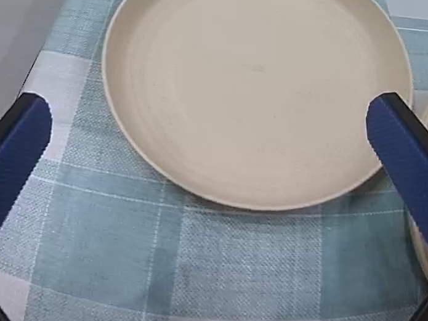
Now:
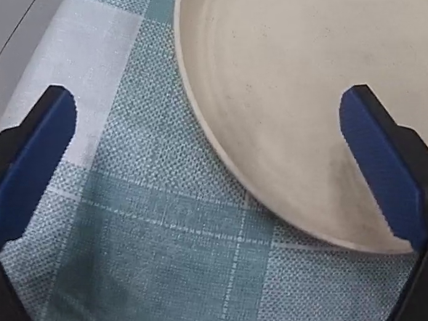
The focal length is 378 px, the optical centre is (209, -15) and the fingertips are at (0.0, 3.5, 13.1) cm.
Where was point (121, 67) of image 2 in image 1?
[77, 95]
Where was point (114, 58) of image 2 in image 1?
[73, 90]
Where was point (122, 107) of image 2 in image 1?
[79, 122]
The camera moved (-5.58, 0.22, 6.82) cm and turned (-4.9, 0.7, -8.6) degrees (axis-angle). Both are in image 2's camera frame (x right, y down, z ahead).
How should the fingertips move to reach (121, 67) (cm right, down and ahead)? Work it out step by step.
Match in image 1: (77, 95)
Lens distortion: too large to triangulate
Depth ≈ 15.7 cm
Right of the camera ≈ -3.8 cm
Down from the camera ≈ 3.5 cm
From the fingertips = (right, down, depth) − fingertips = (-3.8, 3.5, 15.7) − (0.0, 3.5, 13.1) = (-3.8, 0.0, 2.6) cm
Between the fingers? no
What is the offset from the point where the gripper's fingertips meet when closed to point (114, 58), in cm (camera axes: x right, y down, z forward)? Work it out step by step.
Match in image 1: (73, 90)
Lens distortion: too large to triangulate
Depth ≈ 15.9 cm
Right of the camera ≈ -4.1 cm
Down from the camera ≈ 3.2 cm
From the fingertips = (right, down, depth) − fingertips = (-4.1, 3.2, 15.9) − (0.0, 3.5, 13.1) = (-4.1, -0.3, 2.8) cm
Between the fingers? no
